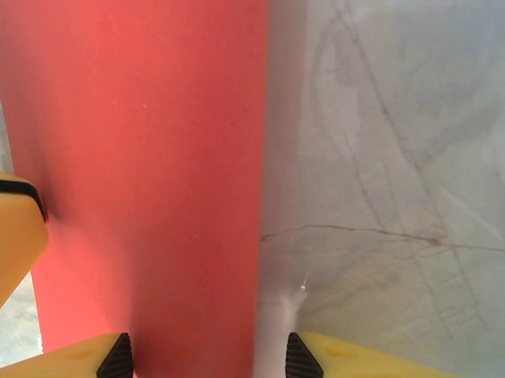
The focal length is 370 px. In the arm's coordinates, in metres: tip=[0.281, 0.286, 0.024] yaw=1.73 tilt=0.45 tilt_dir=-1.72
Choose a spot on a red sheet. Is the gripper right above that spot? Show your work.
Red sheet: pixel (133, 84)
Where the gripper would land: (220, 333)
Gap right in the picture ≈ -0.022 m
Gap up in the picture ≈ 0.064 m
Picture right, in the arm's axes = (cos(yaw), sin(yaw)) = (cos(1.73), sin(1.73)) = (-0.159, 0.987)
Picture up, in the arm's axes = (-sin(yaw), cos(yaw)) = (-0.987, -0.159)
Move = gap right × picture right + gap up × picture up = -0.022 × (-0.159, 0.987) + 0.064 × (-0.987, -0.159) = (-0.060, -0.032) m
New position = tip + move = (0.281, 0.286) + (-0.060, -0.032) = (0.221, 0.254) m
Distance to move = √((-0.060)² + (-0.032)²) = 0.068 m
Lined up (within 0.02 m)? 0.068 ≥ 0.02, so no
